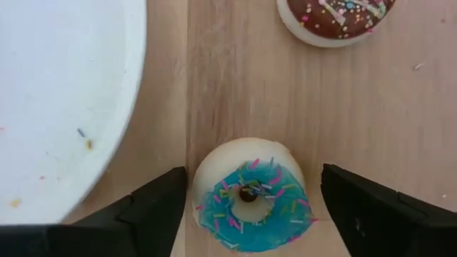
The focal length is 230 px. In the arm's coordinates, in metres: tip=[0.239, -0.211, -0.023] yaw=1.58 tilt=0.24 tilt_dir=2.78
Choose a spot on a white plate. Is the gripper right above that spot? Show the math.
White plate: at (73, 41)
Going straight down, the gripper lands at: (251, 171)
Error right in the image ≈ -0.069 m
Error up in the image ≈ 0.056 m
Image right, in the arm's axes = (cos(yaw), sin(yaw)) = (cos(1.58), sin(1.58)) = (-0.009, 1.000)
Image up, in the arm's axes = (-sin(yaw), cos(yaw)) = (-1.000, -0.009)
Move = error right × image right + error up × image up = -0.069 × (-0.009, 1.000) + 0.056 × (-1.000, -0.009) = (-0.055, -0.070) m
Goal = tip + move = (0.239, -0.211) + (-0.055, -0.070) = (0.184, -0.281) m
Distance to move = √((-0.055)² + (-0.070)²) = 0.089 m
Lined up (within 0.02 m)? 0.089 ≥ 0.02, so no
